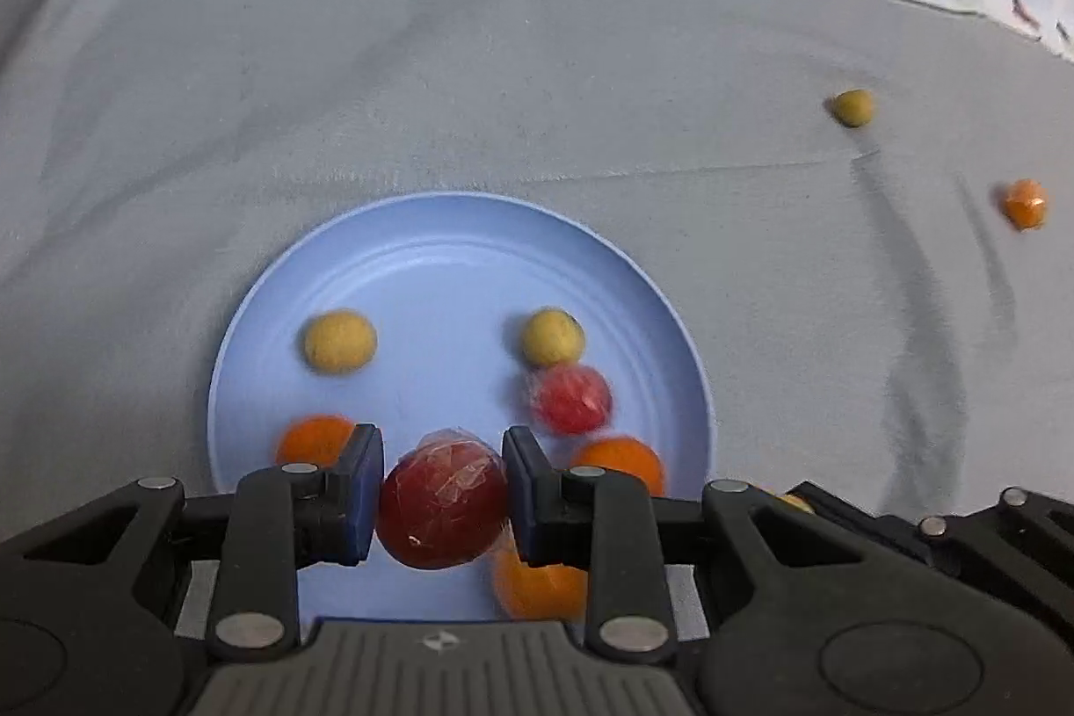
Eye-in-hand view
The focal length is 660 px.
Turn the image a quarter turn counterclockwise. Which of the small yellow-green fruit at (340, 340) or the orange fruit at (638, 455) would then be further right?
The orange fruit.

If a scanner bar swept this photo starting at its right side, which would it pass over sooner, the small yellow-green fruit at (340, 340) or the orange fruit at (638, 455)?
The orange fruit.

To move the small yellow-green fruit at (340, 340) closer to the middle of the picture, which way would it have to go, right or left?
Right.

